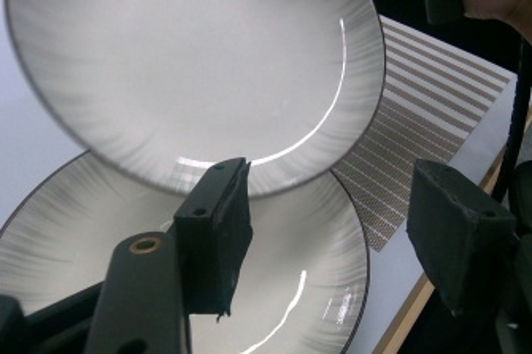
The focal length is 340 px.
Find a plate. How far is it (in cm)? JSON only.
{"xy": [188, 84], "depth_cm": 19.2}
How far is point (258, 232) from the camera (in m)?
0.214
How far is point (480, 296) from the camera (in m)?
0.080
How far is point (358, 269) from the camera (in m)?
0.180
